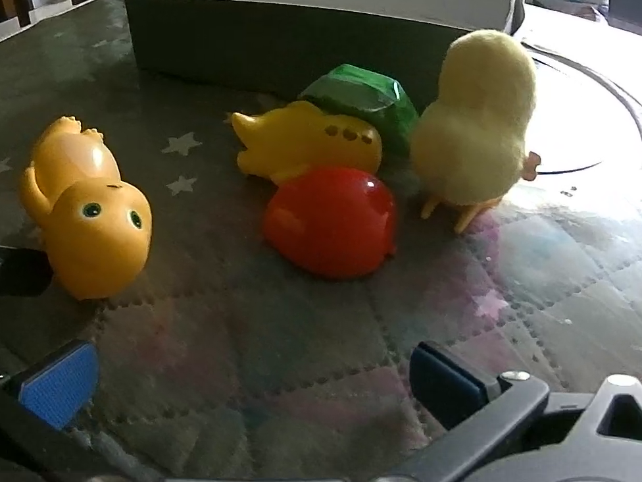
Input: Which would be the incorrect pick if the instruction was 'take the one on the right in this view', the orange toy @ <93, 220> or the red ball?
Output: The orange toy
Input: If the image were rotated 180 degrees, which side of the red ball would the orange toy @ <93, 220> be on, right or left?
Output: Right
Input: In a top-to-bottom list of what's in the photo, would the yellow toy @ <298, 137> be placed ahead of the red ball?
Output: Yes
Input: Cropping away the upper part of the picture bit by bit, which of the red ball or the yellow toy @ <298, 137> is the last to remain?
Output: The red ball
